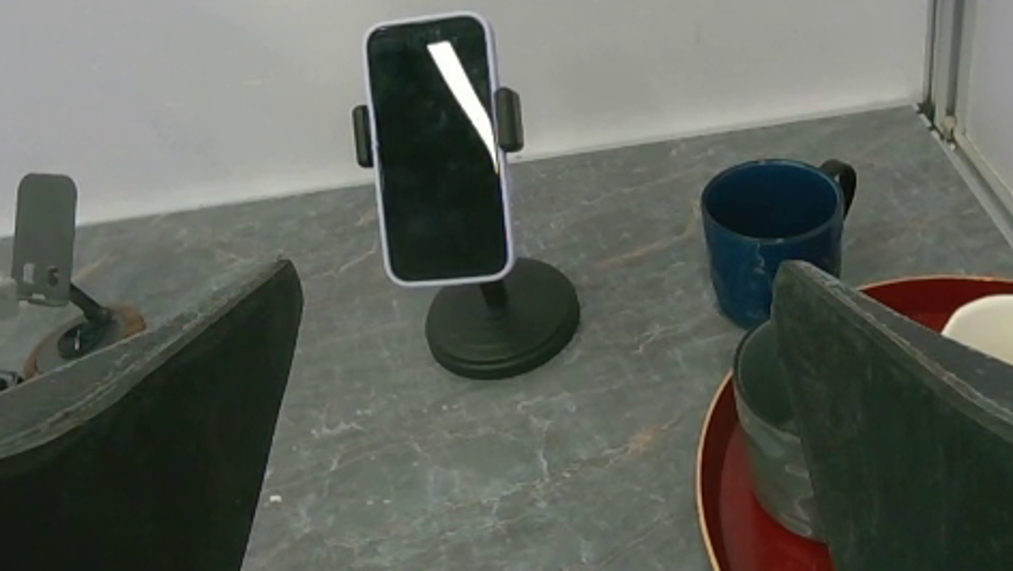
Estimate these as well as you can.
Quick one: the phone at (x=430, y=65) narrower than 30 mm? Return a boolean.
False
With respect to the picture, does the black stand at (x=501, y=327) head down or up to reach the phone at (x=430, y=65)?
up
